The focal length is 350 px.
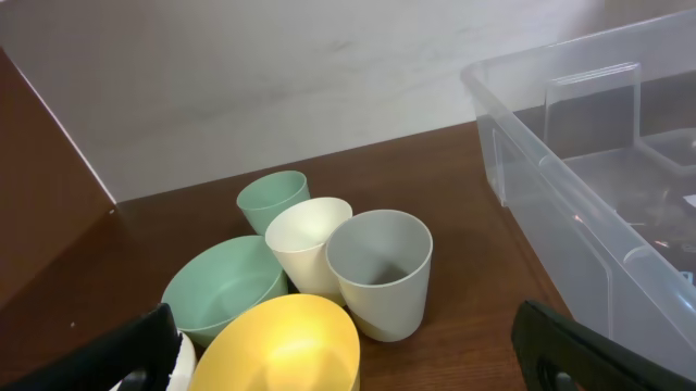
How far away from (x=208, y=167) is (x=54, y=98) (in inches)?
11.00

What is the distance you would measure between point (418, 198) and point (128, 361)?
0.391m

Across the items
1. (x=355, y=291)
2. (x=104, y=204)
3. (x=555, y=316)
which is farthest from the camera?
(x=104, y=204)

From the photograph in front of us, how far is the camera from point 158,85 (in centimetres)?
58.9

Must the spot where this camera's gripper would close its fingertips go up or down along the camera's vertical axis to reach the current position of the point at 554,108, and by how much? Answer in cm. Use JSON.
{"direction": "up", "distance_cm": 13.6}

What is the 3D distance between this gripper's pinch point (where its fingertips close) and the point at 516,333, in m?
0.047

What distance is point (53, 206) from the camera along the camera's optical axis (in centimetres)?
58.8

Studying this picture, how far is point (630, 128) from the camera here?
0.393m

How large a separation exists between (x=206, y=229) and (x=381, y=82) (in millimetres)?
355

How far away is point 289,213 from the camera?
0.324 m

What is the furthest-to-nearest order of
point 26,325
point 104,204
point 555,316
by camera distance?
1. point 104,204
2. point 26,325
3. point 555,316

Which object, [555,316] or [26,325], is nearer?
[555,316]

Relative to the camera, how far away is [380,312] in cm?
23.8

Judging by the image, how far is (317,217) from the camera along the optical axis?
33.2cm

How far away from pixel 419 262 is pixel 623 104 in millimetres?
319

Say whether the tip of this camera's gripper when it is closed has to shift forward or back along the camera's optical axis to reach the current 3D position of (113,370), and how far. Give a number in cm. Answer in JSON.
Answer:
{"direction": "back", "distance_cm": 2.5}

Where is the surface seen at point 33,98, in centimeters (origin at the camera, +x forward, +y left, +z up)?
(59.7, 54.0, 16.8)

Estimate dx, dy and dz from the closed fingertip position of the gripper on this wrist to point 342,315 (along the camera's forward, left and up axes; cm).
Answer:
(16.3, 0.4, -5.4)

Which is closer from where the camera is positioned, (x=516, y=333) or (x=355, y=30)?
(x=516, y=333)

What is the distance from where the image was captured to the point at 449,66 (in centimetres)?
55.2

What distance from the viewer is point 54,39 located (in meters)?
0.561

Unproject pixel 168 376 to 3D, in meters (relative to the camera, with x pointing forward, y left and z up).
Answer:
(0.091, 0.047, -0.047)

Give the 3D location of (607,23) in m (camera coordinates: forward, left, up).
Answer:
(0.510, -0.377, 0.253)

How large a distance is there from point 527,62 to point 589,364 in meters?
0.380

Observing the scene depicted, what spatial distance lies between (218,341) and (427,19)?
0.500 metres

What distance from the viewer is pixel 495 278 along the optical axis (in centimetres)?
30.4

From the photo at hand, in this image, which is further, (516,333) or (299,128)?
(299,128)
